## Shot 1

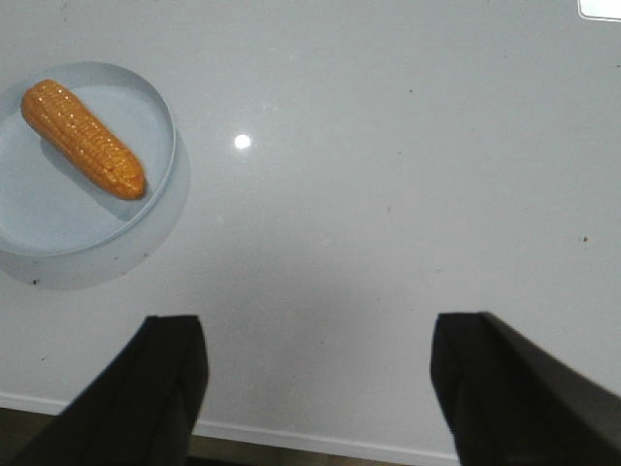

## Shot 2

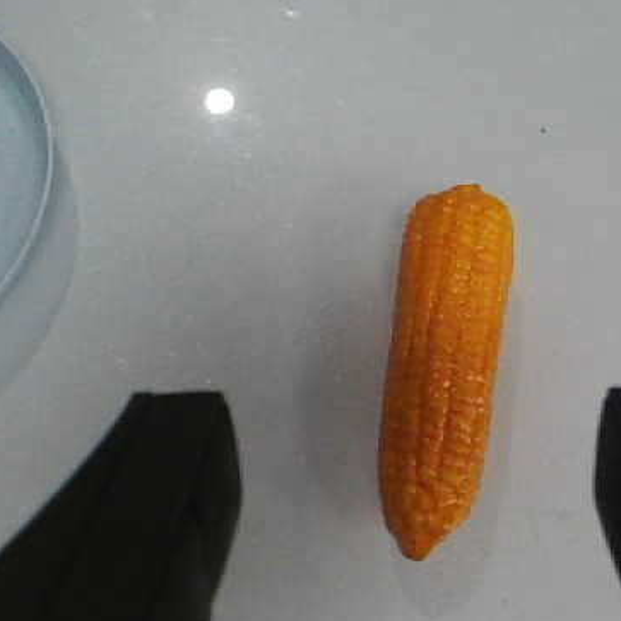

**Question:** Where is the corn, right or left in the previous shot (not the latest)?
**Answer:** Left.

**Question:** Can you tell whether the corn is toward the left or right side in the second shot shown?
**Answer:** Right.

